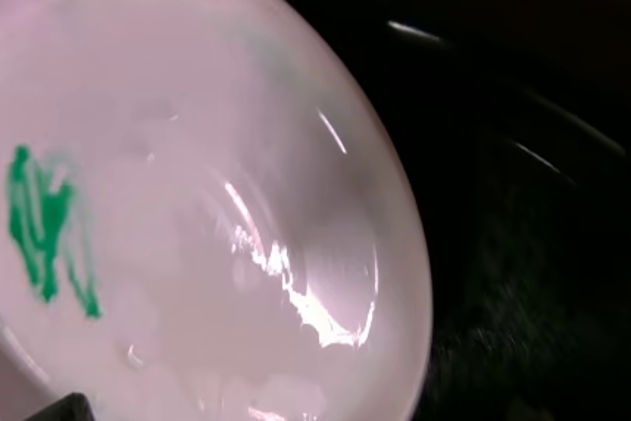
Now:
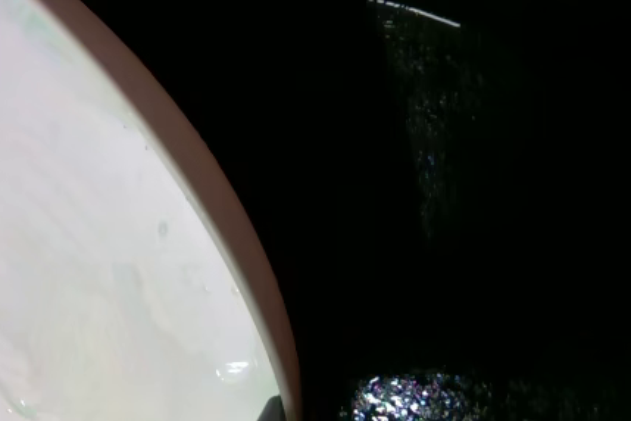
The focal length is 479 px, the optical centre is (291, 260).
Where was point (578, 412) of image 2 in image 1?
[518, 351]
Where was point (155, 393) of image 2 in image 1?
[218, 350]
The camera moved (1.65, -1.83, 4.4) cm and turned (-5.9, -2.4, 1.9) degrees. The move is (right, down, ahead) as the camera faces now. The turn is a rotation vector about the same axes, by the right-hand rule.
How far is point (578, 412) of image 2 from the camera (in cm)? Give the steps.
In image 1: (518, 351)
Lens distortion: small
Without the rotation = (518, 351) rotated by (5.9, 2.4, -1.9) degrees = (542, 294)
Parallax in y = 294 - 412 = -118 px
Pixels from centre = 294 - 260 = 34 px
Depth = (focal length * move down - pixels from centre * move ahead) / parallax = (479 * (-1.83) - 34 * 4.4) / (-118) = (-876.57 - 149.6) / (-118) = -1026.17 / (-118) = 8.7 cm
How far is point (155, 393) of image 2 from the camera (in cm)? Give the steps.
In image 1: (218, 350)
Lens distortion: small
Without the rotation = (218, 350) rotated by (5.9, 2.4, -1.9) degrees = (241, 301)
Parallax in y = 301 - 393 = -92 px
Pixels from centre = 301 - 260 = 41 px
Depth = (focal length * move down - pixels from centre * move ahead) / parallax = (479 * (-1.83) - 41 * 4.4) / (-92) = (-876.57 - 180.4) / (-92) = -1056.97 / (-92) = 11.5 cm
